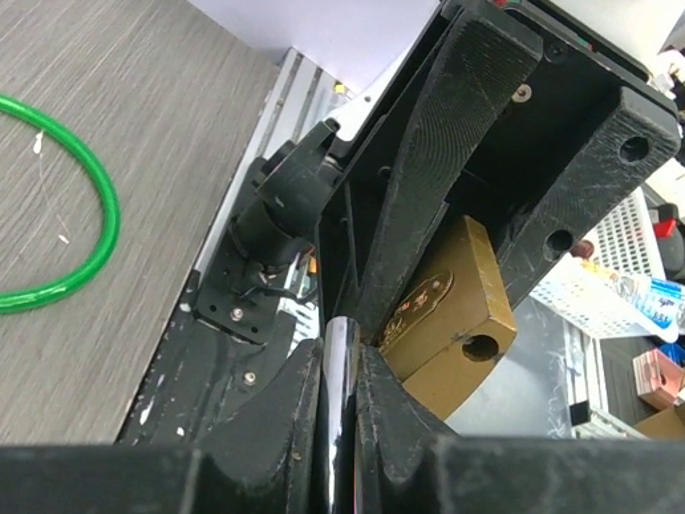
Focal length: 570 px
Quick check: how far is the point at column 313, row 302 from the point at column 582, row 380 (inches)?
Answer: about 17.2 inches
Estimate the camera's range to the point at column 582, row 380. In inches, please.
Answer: about 30.5 inches
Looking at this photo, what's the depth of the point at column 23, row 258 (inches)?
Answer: about 16.1 inches
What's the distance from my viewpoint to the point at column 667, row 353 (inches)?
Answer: about 110.3 inches
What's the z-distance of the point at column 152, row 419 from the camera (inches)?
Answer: about 16.0 inches
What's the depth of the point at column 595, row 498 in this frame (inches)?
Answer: about 1.2 inches
